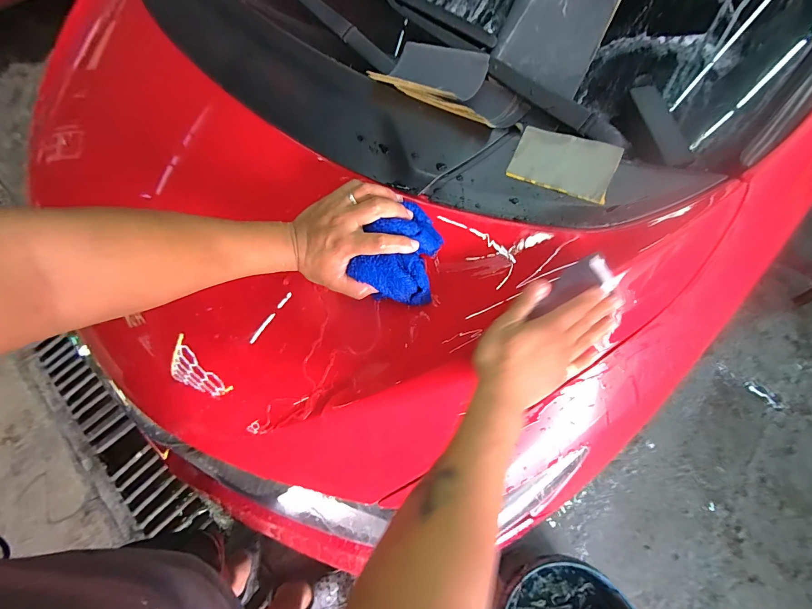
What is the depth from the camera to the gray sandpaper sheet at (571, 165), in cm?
43.5
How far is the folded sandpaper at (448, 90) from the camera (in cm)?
50.4
